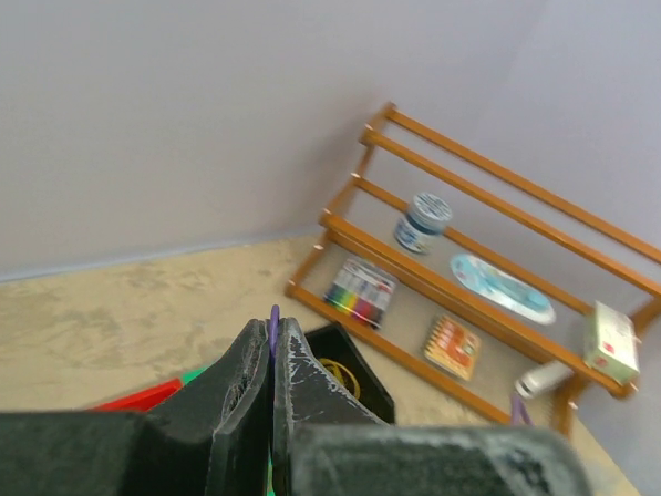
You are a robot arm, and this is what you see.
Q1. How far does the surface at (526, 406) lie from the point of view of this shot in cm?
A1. 79

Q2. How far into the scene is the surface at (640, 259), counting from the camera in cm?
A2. 69

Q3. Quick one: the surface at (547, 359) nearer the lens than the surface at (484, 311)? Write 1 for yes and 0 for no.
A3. 0

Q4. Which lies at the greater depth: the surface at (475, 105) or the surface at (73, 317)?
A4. surface at (475, 105)

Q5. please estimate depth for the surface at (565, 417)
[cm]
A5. 77

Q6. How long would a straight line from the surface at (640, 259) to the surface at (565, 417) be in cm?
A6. 27

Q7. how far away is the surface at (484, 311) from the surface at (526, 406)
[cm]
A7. 21

